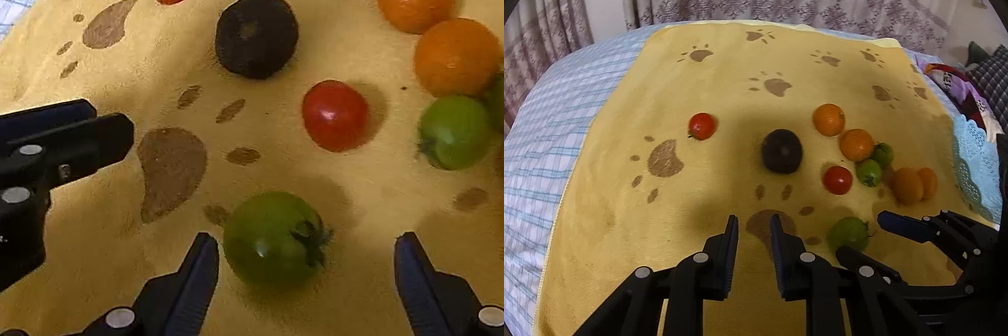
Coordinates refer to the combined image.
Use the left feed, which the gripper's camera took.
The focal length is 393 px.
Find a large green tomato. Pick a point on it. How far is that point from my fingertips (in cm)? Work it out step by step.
Where the fingertips would meet: pixel (306, 251), depth ≈ 12.9 cm
Large green tomato: pixel (274, 247), depth ≈ 11.8 cm
Ahead = object depth - fingertip depth = 11.8 - 12.9 = -1.1 cm
Right of the fingertips ≈ -1.0 cm
Down from the fingertips ≈ -0.5 cm
Total distance = sqrt(ahead^2 + right^2 + down^2) = sqrt((-1.1)^2 + (-1.0)^2 + (-0.5)^2) = 1.6 cm
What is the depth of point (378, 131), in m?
0.156
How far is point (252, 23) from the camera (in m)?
0.167
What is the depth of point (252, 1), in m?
0.171
